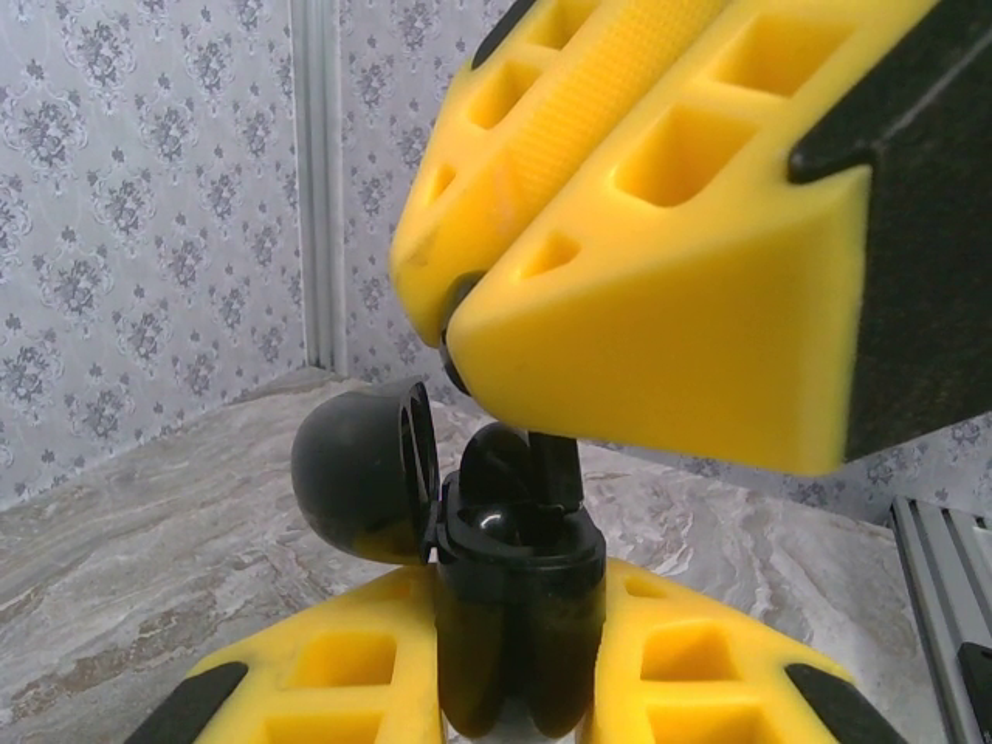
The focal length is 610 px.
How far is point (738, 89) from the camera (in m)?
0.053
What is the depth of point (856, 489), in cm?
65.1
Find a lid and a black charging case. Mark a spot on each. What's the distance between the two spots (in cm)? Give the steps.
Lid: pixel (357, 473), depth ≈ 6.6 cm
Black charging case: pixel (520, 582), depth ≈ 6.3 cm
Difference in the image plane ≈ 2.1 cm
Depth difference = 6.6 - 6.3 = 0.3 cm
Straight-line distance = √(difference in the image plane² + depth difference²) = √(2.1² + 0.3²) = 2.1 cm
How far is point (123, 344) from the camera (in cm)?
59.9
